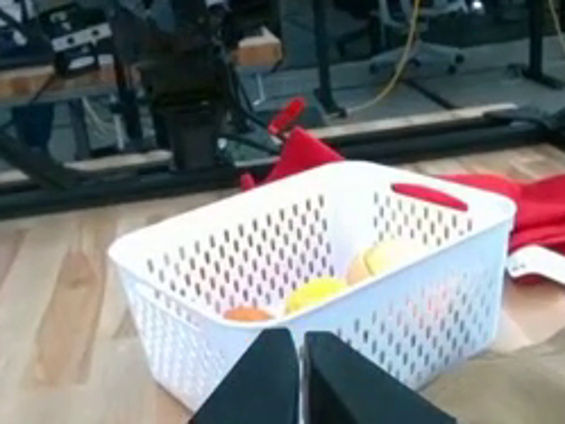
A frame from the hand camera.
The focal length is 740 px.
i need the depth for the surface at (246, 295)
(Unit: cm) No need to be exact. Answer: 48
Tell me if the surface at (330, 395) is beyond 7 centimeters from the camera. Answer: Yes.
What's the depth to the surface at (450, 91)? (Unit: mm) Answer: 3849
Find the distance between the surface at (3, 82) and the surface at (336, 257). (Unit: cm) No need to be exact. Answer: 134
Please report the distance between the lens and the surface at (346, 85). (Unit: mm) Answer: 4042
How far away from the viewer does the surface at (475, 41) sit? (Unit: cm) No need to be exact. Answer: 445
